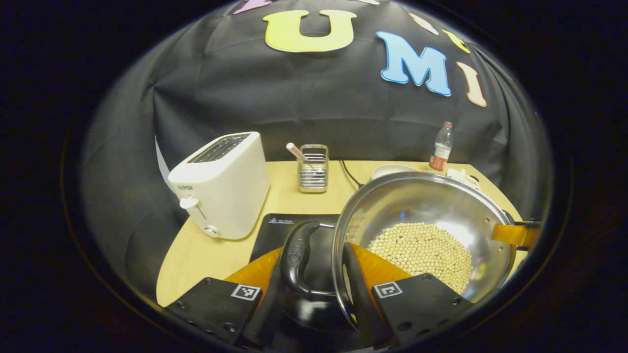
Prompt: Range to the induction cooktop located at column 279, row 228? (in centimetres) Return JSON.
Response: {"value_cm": 24.1}

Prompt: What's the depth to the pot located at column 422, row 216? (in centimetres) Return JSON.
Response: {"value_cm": 22.2}

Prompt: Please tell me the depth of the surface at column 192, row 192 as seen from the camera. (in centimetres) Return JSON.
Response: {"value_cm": 18.6}

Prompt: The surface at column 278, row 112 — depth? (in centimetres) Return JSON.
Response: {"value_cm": 46.7}

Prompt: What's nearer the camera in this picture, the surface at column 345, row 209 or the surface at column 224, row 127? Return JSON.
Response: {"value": "surface at column 345, row 209"}

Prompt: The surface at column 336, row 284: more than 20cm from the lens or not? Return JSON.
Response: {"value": false}

